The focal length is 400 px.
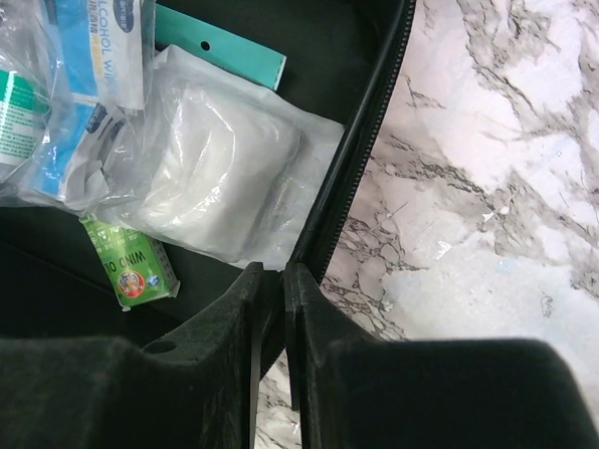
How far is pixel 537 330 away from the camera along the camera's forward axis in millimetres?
227

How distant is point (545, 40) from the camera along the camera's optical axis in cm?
20.5

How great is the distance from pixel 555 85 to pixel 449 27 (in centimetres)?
6.3

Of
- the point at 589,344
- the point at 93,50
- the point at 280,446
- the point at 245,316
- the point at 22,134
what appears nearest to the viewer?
the point at 245,316

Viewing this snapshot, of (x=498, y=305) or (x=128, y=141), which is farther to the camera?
(x=498, y=305)

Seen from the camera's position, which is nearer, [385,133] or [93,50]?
[93,50]

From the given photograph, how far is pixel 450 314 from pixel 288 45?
17.8 centimetres

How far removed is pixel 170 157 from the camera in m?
0.188

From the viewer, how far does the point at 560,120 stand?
0.689ft

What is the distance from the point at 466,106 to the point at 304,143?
91mm

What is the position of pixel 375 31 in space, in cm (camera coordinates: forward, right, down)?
(20.7, 4.0, -10.2)

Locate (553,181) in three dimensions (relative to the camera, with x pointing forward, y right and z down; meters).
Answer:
(0.215, 0.138, -0.023)

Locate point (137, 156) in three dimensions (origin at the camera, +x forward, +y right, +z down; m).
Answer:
(0.187, -0.078, -0.033)

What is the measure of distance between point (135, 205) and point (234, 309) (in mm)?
122

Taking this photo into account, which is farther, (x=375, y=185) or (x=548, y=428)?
(x=375, y=185)

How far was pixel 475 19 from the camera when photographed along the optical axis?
20.7cm

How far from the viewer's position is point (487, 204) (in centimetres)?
22.0

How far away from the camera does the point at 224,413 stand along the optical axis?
0.062 meters

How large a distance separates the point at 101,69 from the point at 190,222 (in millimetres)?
80

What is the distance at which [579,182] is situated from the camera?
0.213 m

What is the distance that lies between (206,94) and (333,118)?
0.070 meters

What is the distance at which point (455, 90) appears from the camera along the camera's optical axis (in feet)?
0.700

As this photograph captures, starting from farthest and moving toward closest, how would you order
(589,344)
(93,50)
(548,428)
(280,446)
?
(280,446)
(589,344)
(93,50)
(548,428)
